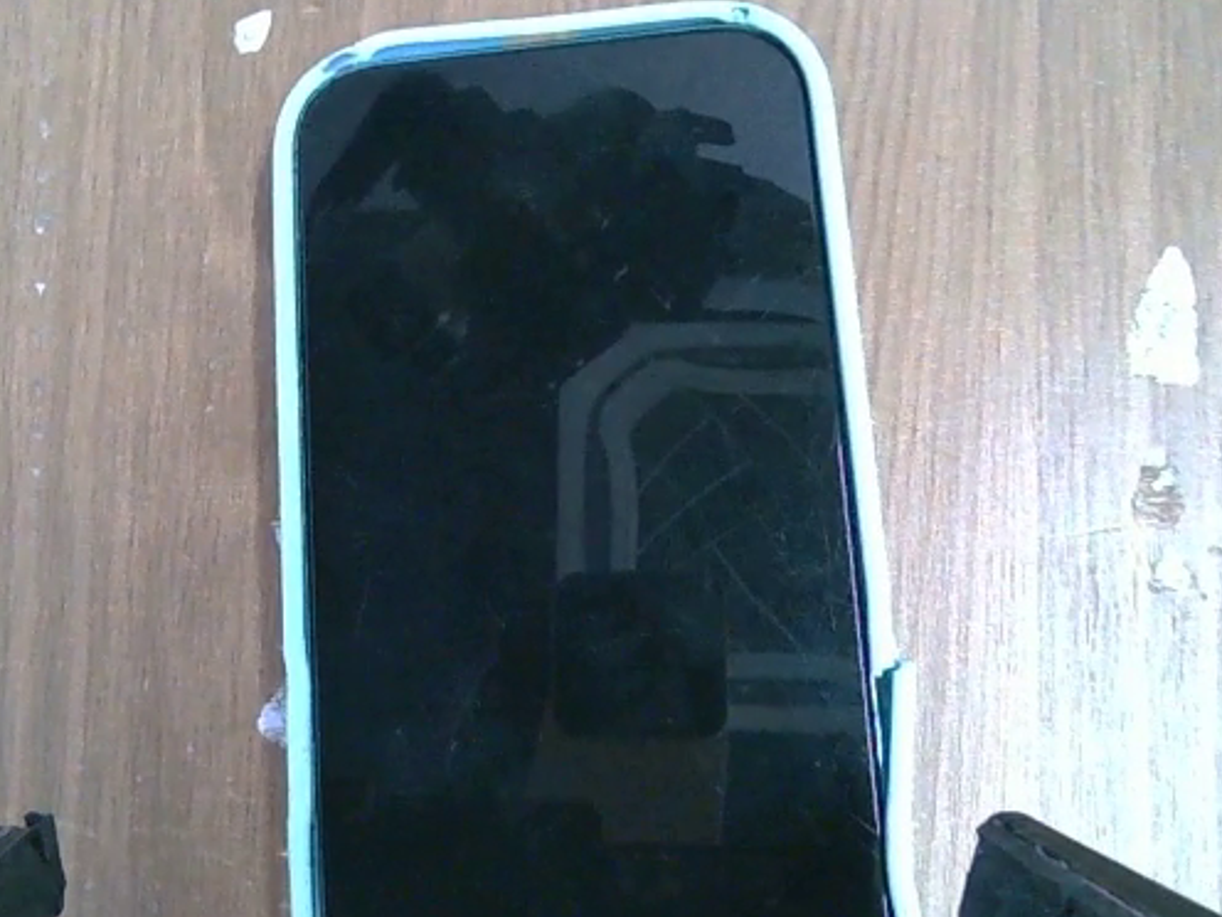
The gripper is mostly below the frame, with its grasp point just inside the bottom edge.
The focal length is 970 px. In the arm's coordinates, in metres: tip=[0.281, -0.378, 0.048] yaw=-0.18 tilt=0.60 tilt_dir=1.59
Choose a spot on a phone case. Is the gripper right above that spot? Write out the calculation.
Phone case: at (543, 30)
Going straight down, the gripper lands at: (536, 837)
Gap right in the picture ≈ 0.004 m
Gap up in the picture ≈ 0.107 m
Picture right, in the arm's axes = (cos(yaw), sin(yaw)) = (cos(-0.18), sin(-0.18)) = (0.984, -0.179)
Picture up, in the arm's axes = (-sin(yaw), cos(yaw)) = (0.179, 0.984)
Move = gap right · picture right + gap up · picture up = 0.004 · (0.984, -0.179) + 0.107 · (0.179, 0.984) = (0.023, 0.105) m
Goal = tip + move = (0.281, -0.378) + (0.023, 0.105) = (0.304, -0.273) m
Distance to move = √(0.023² + 0.105²) = 0.107 m
Lined up (within 0.02 m)? 0.107 ≥ 0.02, so no
